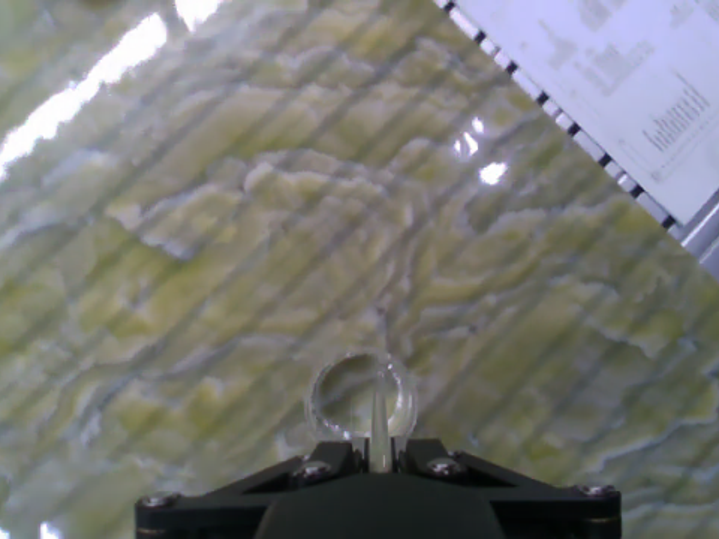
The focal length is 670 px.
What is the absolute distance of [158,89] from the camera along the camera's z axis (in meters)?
0.556

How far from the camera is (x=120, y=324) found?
55.9 cm

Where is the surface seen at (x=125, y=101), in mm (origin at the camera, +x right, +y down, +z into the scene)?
(-188, -135, 555)

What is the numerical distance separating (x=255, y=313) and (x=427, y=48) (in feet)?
0.862

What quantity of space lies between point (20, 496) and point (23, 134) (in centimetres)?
28.9

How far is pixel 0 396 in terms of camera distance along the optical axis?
558mm

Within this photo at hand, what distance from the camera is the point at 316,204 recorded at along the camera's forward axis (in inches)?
22.10

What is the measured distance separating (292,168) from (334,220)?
0.181 ft

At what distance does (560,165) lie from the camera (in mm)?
568

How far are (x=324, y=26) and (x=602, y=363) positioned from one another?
36.8cm

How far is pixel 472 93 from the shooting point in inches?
22.23

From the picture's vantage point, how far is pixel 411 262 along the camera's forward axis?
1.858ft

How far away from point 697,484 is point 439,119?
387 millimetres

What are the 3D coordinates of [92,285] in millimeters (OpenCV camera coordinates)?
(-215, 13, 558)

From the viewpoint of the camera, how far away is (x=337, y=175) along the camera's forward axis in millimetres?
562

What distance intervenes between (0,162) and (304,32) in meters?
0.263

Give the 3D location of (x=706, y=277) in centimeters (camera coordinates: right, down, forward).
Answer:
(30.0, 0.7, 57.5)

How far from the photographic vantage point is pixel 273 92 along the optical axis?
55.9cm
